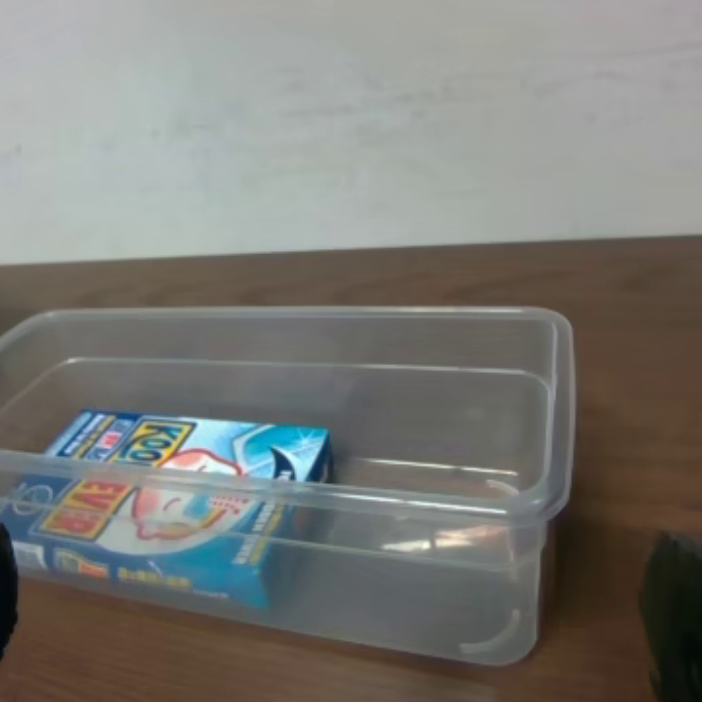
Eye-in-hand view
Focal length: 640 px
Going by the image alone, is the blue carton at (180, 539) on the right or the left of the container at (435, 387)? Left
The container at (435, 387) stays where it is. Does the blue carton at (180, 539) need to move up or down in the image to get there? Up
